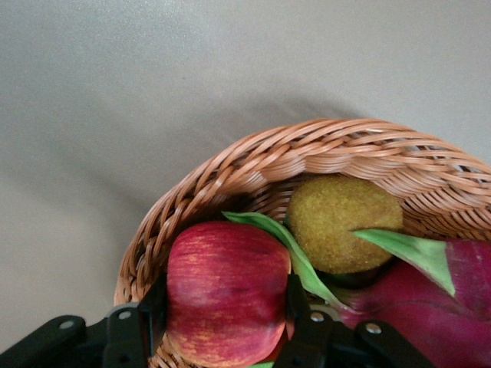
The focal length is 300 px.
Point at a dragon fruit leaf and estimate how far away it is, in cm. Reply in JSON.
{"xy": [298, 257], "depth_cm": 15.9}
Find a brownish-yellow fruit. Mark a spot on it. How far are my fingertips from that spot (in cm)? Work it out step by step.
Where the fingertips would meet: at (229, 299), depth ≈ 16.4 cm
Brownish-yellow fruit: at (341, 222), depth ≈ 15.5 cm
Ahead = object depth - fingertip depth = 15.5 - 16.4 = -0.9 cm
Right of the fingertips ≈ 5.9 cm
Down from the fingertips ≈ -4.4 cm
Distance = √(ahead² + right² + down²) = √((-0.9)² + 5.9² + (-4.4)²) = 7.4 cm
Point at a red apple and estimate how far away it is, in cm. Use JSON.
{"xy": [226, 291], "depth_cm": 12.9}
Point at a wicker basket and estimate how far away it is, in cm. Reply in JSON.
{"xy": [230, 164], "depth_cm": 14.5}
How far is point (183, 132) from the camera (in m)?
0.205
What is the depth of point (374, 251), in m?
0.156
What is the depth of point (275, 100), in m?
0.200
